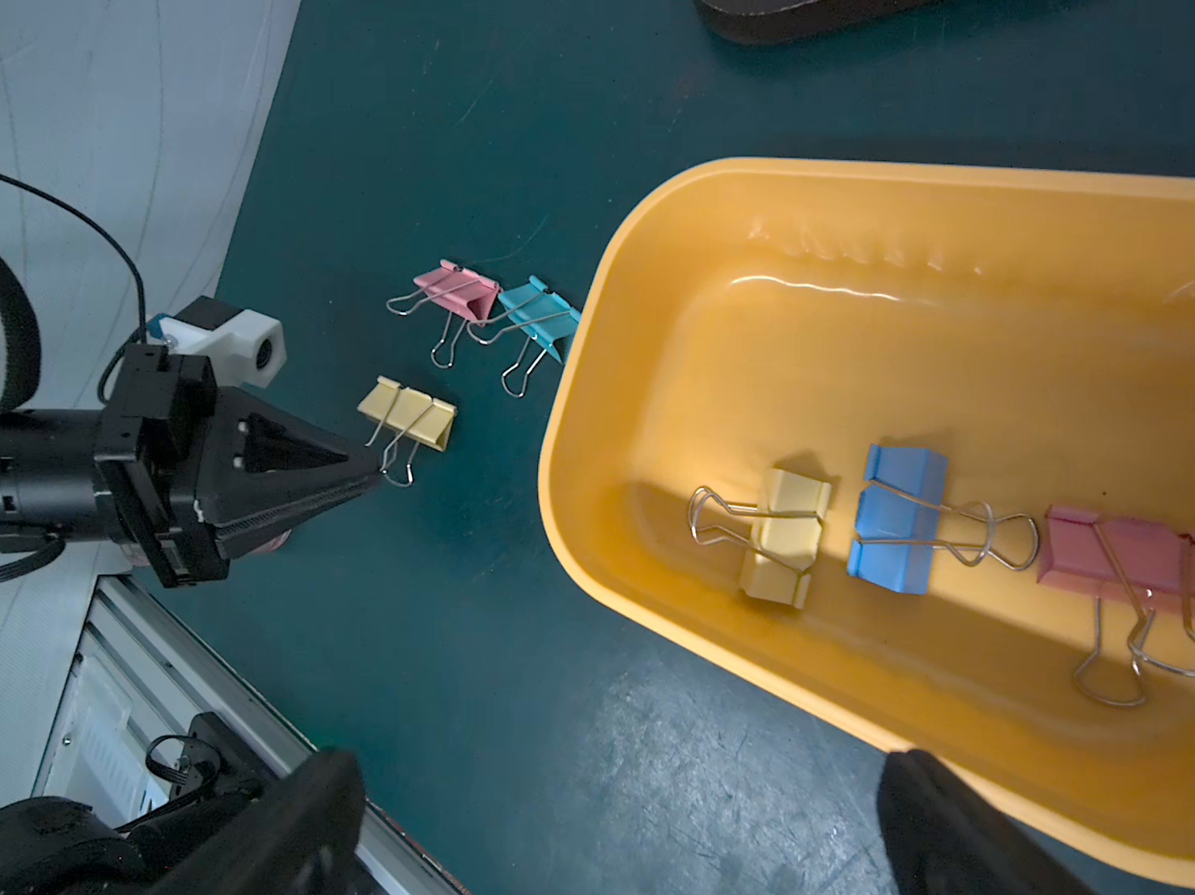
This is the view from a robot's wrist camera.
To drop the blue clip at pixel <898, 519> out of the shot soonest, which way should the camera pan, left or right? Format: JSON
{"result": "left"}
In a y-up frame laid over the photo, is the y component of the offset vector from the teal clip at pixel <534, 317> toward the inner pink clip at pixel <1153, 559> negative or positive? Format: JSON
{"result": "negative"}
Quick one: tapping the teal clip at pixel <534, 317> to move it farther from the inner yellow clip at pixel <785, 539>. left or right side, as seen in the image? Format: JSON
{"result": "right"}
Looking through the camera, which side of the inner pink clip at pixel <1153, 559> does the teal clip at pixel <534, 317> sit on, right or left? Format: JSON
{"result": "left"}
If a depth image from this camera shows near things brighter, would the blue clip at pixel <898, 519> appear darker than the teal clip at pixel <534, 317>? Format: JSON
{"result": "no"}
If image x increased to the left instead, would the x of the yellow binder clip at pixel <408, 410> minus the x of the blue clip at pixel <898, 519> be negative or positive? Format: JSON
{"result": "positive"}
